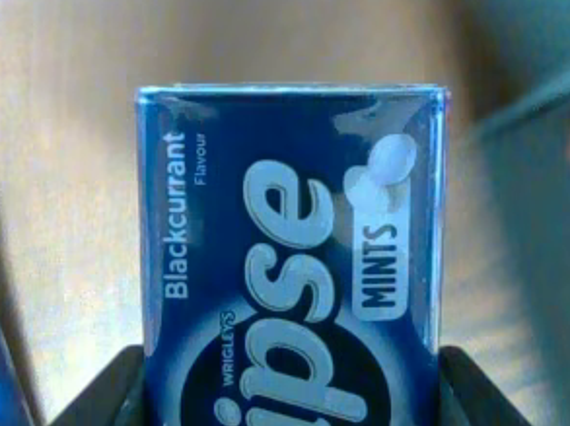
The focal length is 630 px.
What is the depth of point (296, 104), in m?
0.074
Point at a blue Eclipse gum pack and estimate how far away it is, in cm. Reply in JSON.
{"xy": [292, 183], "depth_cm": 7.6}
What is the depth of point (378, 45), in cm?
22.5
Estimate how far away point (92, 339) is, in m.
0.213
